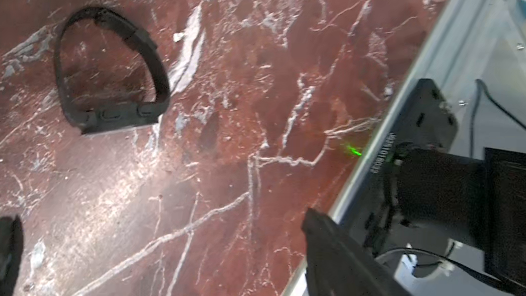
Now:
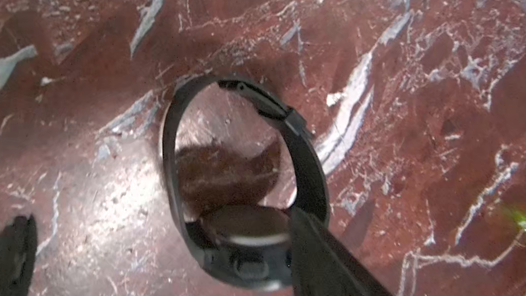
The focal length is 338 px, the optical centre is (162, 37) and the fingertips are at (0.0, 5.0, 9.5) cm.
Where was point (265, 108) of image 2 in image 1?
[122, 27]
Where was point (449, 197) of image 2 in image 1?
[272, 111]
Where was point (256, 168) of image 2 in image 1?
[128, 86]
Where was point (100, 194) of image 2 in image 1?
[6, 104]
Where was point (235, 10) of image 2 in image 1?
out of view
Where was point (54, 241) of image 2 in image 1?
out of view
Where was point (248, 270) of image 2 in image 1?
[109, 115]
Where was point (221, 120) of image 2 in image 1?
[98, 49]
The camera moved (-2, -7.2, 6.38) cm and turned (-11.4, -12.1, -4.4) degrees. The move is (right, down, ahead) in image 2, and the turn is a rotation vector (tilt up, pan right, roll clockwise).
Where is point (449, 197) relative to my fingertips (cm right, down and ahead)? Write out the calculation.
In image 1: (272, 111)
Lens distortion: small
Without the rotation = (272, 111) rotated by (11.4, 12.1, 4.4) degrees = (350, 58)
Disparity in y = 58 - 197 = -139 px
Pixels from centre = 58 - 37 = 21 px
Depth = (focal length · move down - pixels from centre · move ahead) / disparity = (338 · (-7.2) - 21 · 6.38) / (-139) = (-2433.6 - 133.98) / (-139) = -2567.58 / (-139) = 18.5 cm
Right of the camera ≈ 15.8 cm
Down from the camera ≈ 8.2 cm
Offset = (right, down, depth) - fingertips = (15.8, 8.2, 18.5) - (0.0, 5.0, 9.5) = (15.8, 3.2, 9.0) cm
Would the fingertips close on that exact spot? no
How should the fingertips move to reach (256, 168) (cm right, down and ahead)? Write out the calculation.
In image 1: (128, 86)
Lens distortion: small
Without the rotation = (128, 86) rotated by (11.4, 12.1, 4.4) degrees = (199, 18)
Disparity in y = 18 - 168 = -150 px
Pixels from centre = 18 - 37 = -19 px
Depth = (focal length · move down - pixels from centre · move ahead) / disparity = (338 · (-7.2) - (-19) · 6.38) / (-150) = (-2433.6 - (-121.22)) / (-150) = -2312.38 / (-150) = 15.4 cm
Right of the camera ≈ 4.3 cm
Down from the camera ≈ 5.6 cm
Offset = (right, down, depth) - fingertips = (4.3, 5.6, 15.4) - (0.0, 5.0, 9.5) = (4.3, 0.6, 5.9) cm
Would the fingertips close on that exact spot? no
